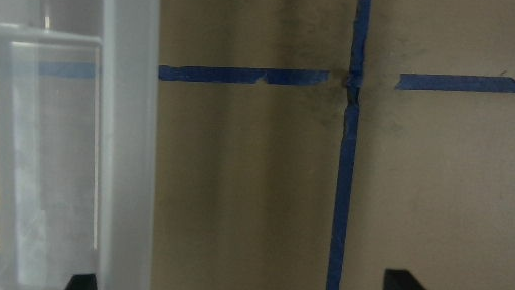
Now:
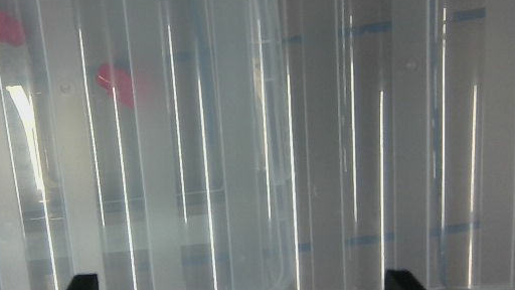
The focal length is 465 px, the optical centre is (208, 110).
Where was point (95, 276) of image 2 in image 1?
on the gripper
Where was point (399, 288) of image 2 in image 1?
on the gripper
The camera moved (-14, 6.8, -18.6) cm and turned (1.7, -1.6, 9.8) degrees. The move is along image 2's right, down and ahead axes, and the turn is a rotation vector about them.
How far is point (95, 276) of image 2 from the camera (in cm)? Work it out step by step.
Match in image 1: it moves with the camera, so can't triangulate
Depth ≈ 14.2 cm
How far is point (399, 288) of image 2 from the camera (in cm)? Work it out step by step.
Match in image 1: it moves with the camera, so can't triangulate
Depth ≈ 13.2 cm
